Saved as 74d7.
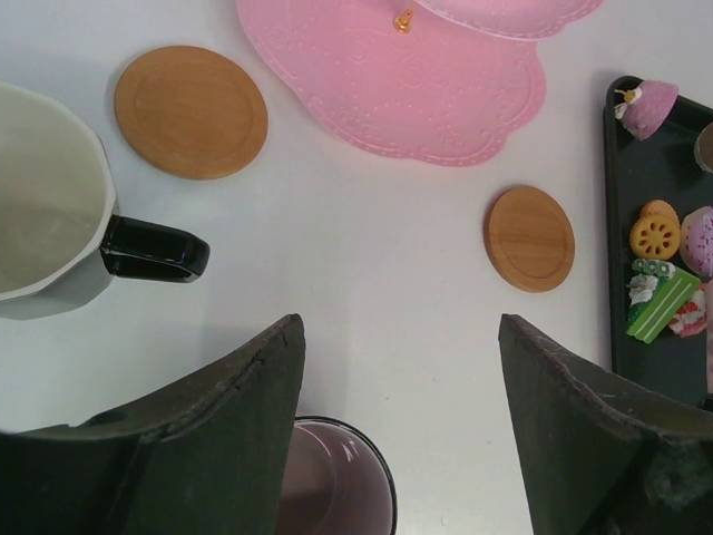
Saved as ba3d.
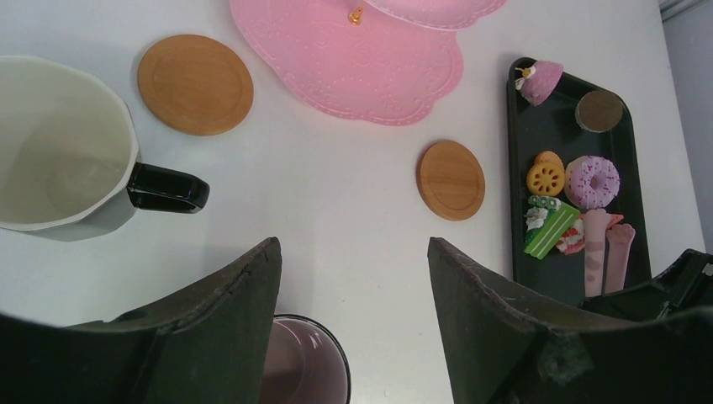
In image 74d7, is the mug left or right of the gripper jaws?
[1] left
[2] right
1

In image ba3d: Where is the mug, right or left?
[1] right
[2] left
2

